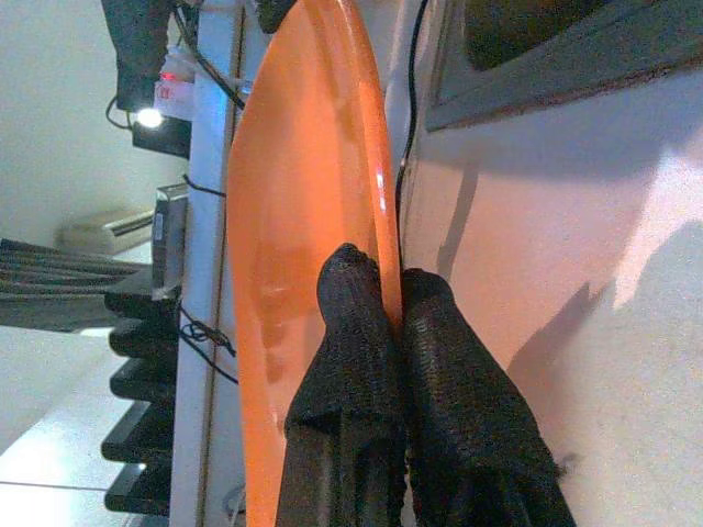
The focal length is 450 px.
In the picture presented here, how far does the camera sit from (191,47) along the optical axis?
42.8 centimetres

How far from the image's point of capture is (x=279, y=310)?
0.777 ft

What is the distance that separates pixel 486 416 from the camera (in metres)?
0.06

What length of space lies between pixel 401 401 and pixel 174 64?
484mm

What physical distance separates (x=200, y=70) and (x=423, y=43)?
227 millimetres

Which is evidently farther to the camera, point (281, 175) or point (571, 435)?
point (281, 175)

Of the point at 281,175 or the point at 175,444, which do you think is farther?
the point at 175,444

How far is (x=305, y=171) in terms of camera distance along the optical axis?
18.6 cm

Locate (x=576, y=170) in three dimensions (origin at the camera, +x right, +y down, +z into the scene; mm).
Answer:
(85, -37, 167)

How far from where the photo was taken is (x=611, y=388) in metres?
0.13

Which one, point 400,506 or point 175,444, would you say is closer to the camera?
point 400,506

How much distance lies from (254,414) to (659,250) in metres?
0.21

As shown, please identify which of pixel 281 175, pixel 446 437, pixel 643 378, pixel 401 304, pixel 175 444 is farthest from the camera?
pixel 175 444

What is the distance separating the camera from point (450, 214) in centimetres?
32.4

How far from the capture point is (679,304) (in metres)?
0.11

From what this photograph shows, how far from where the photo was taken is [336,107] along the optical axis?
0.15 m

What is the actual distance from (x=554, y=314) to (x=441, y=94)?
283mm

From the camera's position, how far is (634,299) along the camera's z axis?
12.9cm

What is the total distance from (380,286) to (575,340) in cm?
10.2

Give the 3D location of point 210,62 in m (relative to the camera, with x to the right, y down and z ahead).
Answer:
(-0.141, -0.206, 0.437)

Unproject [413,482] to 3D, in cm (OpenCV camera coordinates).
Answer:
(0.9, 3.2, 6.7)

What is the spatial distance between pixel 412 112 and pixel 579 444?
38.9cm

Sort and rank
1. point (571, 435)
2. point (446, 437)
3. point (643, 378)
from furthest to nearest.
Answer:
1. point (571, 435)
2. point (643, 378)
3. point (446, 437)
